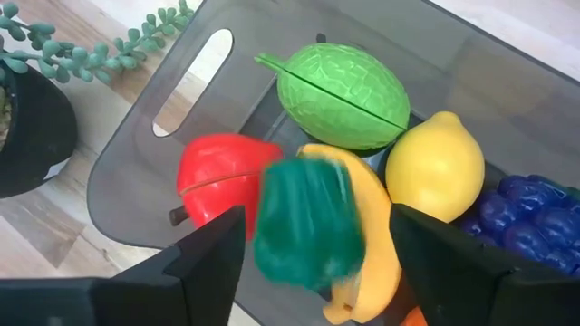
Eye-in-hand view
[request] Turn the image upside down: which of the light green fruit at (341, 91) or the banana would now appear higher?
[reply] The banana
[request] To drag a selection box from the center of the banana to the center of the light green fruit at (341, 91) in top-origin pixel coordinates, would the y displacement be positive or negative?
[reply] Negative
